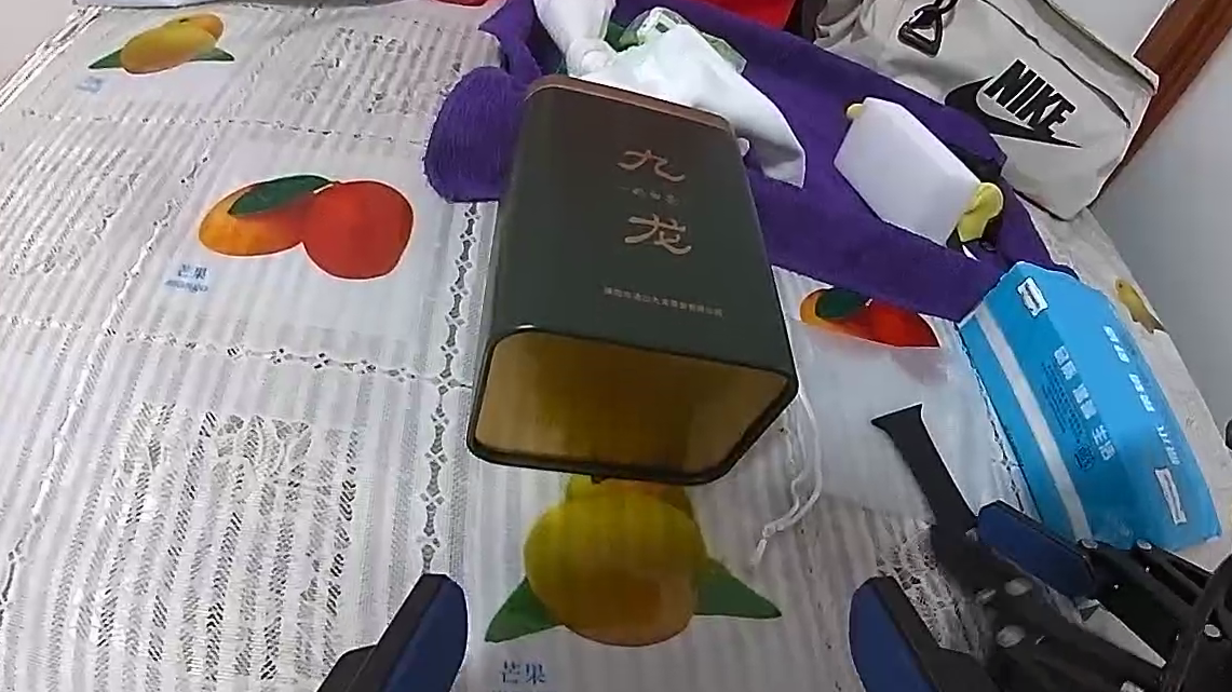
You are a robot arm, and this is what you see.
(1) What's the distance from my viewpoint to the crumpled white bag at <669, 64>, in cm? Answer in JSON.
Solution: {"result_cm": 25}
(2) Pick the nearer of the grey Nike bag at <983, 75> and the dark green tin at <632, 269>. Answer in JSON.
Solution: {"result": "dark green tin"}
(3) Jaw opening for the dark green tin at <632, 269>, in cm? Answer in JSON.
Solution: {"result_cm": 8}
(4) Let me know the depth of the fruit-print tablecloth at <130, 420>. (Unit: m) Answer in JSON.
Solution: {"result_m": 0.15}
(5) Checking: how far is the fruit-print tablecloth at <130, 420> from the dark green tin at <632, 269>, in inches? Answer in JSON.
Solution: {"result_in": 6}
